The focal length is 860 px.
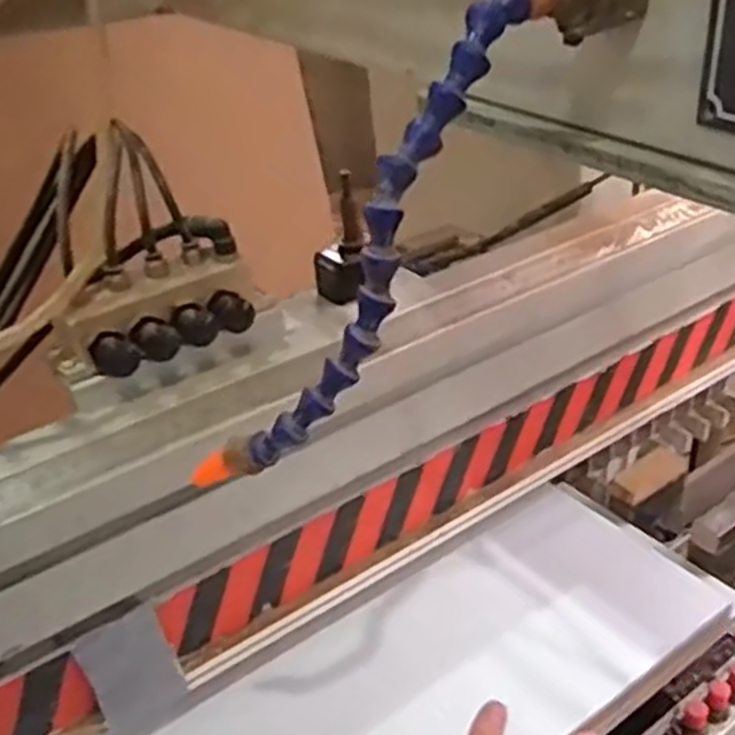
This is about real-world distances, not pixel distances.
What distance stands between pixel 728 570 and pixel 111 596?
19.39 inches

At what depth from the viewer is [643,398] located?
30.69 inches

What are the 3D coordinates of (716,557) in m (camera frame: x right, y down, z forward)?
(0.290, 0.156, 0.669)

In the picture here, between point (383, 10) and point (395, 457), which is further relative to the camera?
point (395, 457)

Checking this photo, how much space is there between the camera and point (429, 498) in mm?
664

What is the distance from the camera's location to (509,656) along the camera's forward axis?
600mm

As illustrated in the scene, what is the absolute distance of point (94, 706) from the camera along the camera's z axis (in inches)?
21.60

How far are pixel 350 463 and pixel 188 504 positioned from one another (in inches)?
4.63

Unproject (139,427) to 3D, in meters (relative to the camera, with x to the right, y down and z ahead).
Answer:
(-0.130, 0.037, 0.519)

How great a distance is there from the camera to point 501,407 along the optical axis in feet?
2.223

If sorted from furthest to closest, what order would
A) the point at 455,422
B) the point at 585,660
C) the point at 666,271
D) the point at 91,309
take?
1. the point at 666,271
2. the point at 455,422
3. the point at 585,660
4. the point at 91,309

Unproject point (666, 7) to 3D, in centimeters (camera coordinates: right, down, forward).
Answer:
(12.6, -14.9, 37.0)

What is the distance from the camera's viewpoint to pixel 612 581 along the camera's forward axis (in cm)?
65.6

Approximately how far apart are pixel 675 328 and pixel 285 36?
412 millimetres

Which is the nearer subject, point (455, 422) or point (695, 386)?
point (455, 422)

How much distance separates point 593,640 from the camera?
60.5 cm

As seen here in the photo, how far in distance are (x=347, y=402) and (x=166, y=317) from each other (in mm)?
124

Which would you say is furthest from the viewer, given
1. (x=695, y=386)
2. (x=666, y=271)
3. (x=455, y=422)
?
(x=695, y=386)

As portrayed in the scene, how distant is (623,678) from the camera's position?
56.9 centimetres

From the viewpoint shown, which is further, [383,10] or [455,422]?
[455,422]

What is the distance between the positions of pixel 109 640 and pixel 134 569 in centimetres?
5.1

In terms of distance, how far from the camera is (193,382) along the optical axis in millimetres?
550

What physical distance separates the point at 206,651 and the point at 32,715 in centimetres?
11.0
